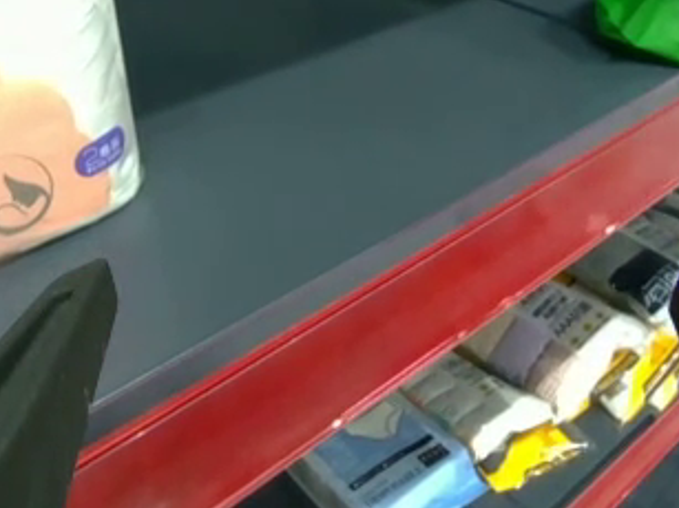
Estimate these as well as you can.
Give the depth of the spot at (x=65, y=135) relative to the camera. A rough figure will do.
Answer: 10 in.
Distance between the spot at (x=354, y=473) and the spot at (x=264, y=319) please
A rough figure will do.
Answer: 17 in.
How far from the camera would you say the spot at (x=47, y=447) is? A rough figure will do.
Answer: 4 in.
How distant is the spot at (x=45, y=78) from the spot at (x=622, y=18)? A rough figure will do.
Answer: 11 in.
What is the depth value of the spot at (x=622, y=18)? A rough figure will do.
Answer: 14 in.
